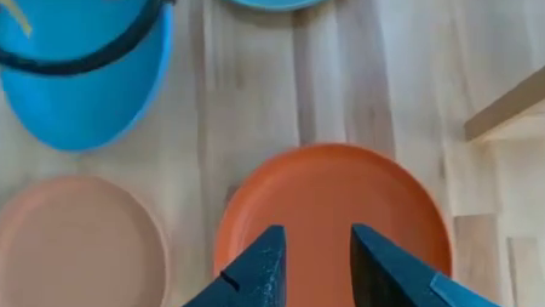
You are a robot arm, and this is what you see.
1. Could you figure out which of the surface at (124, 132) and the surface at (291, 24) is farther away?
the surface at (291, 24)
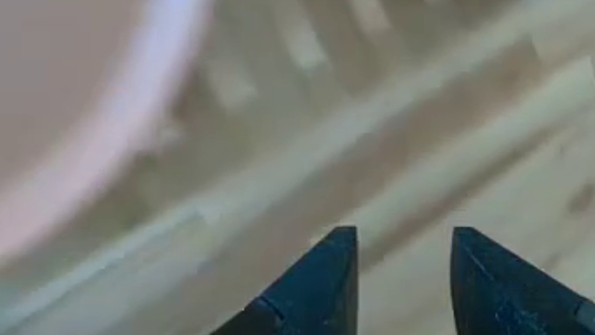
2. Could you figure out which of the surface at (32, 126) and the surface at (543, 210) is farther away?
the surface at (543, 210)
